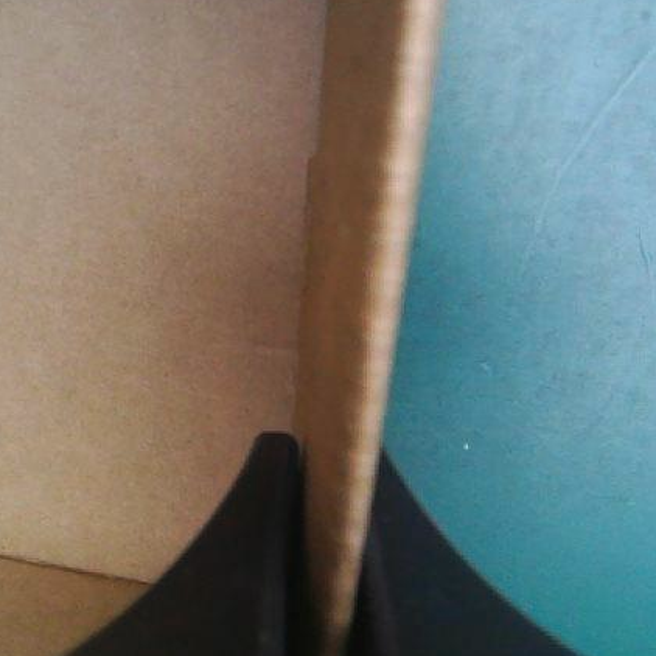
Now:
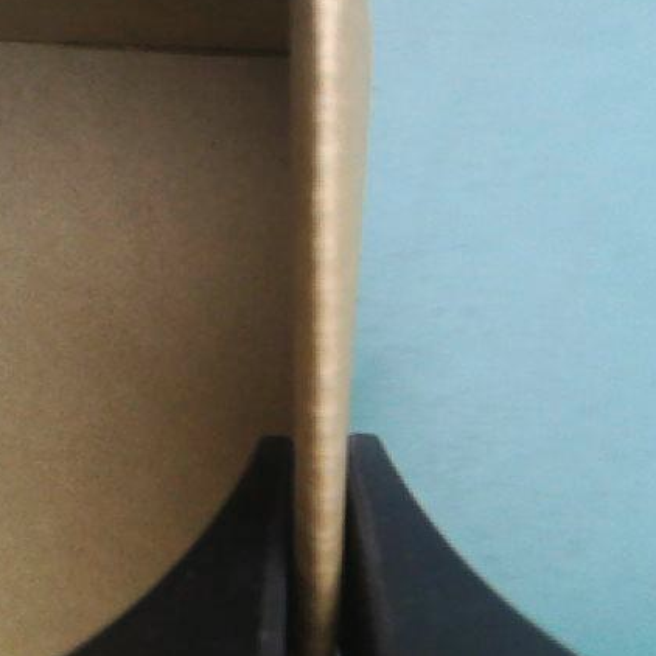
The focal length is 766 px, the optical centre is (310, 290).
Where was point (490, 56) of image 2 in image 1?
out of view
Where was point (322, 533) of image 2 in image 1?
moved
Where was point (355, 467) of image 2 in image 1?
on the gripper
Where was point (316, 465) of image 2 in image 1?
moved
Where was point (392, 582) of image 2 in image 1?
on the gripper
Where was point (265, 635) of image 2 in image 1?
on the gripper
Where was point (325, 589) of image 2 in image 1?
moved
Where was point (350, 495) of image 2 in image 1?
on the gripper
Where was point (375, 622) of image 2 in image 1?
on the gripper
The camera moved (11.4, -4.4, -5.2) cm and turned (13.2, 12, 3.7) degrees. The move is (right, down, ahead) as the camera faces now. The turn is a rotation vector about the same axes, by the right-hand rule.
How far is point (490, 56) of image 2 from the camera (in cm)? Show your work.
In image 1: out of view, so can't triangulate
Estimated depth ≈ 26.2 cm
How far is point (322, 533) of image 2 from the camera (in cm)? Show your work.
In image 1: it moved, so can't triangulate
Estimated depth ≈ 8.6 cm
